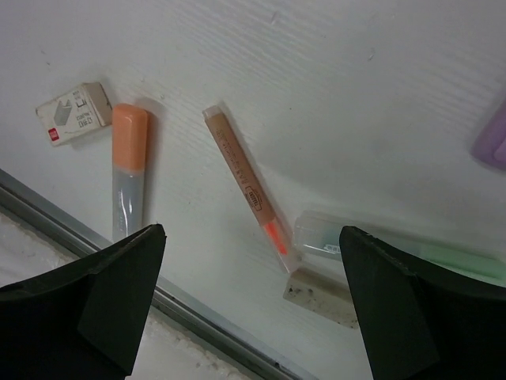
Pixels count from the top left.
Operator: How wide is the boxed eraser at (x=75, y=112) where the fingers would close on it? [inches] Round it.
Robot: About 1 inch across.
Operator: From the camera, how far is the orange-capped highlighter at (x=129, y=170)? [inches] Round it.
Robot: 8 inches or so.
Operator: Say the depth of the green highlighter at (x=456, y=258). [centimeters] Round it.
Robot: Its depth is about 17 centimeters.
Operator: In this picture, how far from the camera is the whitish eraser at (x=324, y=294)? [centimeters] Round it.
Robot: Estimated at 21 centimeters.
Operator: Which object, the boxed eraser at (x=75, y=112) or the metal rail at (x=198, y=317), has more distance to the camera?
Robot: The metal rail, by depth.
